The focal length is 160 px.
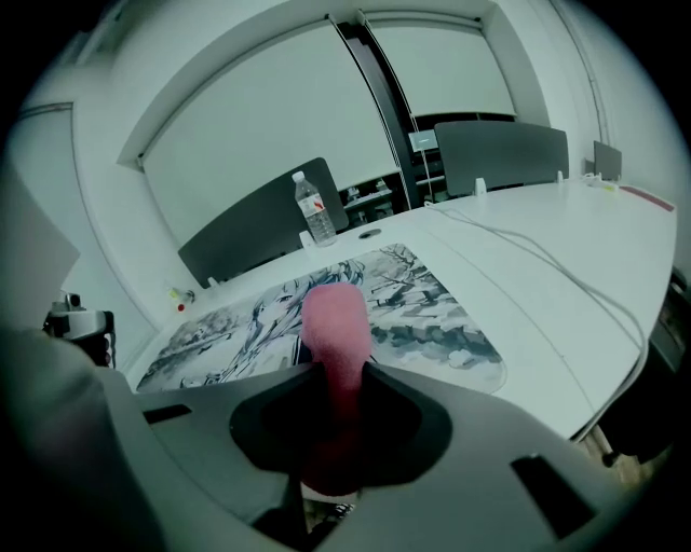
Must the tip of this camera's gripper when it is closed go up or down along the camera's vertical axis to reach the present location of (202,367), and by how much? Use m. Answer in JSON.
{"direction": "down", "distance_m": 0.105}

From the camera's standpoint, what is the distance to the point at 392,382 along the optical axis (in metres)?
0.074

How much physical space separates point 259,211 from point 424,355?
1.986 ft

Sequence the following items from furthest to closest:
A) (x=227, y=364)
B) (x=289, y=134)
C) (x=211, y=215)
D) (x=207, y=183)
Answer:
(x=211, y=215) > (x=207, y=183) > (x=289, y=134) > (x=227, y=364)

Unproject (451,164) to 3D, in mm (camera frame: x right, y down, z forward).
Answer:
(344, -373, 408)

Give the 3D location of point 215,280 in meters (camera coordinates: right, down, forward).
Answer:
(-0.623, 0.006, 0.663)

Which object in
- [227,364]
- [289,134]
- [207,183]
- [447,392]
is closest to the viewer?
[447,392]

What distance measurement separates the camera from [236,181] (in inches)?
23.64

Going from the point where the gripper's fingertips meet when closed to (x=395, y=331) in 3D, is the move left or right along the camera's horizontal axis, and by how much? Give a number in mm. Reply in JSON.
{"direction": "right", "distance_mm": 60}

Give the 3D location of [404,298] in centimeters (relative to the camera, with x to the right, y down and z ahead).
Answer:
(7.4, 2.4, 19.8)

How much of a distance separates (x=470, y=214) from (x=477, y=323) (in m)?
0.342

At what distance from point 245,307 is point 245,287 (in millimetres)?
163

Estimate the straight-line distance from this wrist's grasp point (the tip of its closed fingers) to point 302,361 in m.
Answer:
0.087

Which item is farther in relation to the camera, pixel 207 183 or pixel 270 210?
pixel 207 183

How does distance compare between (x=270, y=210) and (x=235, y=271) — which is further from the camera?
(x=235, y=271)

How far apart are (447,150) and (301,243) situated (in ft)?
1.913

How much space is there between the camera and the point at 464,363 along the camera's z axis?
10.8 cm

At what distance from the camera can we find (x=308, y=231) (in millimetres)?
545

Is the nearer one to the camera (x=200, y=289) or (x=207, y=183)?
(x=207, y=183)

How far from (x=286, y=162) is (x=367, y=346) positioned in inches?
29.97

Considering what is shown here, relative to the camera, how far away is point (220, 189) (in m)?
0.610

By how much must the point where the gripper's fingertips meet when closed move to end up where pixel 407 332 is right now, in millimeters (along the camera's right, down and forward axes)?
(70, 1, 50)

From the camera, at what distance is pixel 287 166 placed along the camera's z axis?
58.6 cm

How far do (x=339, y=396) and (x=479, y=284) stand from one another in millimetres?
194

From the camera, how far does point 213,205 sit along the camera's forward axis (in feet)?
2.115

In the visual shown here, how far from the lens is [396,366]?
5.20 inches

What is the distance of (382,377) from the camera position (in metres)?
0.081
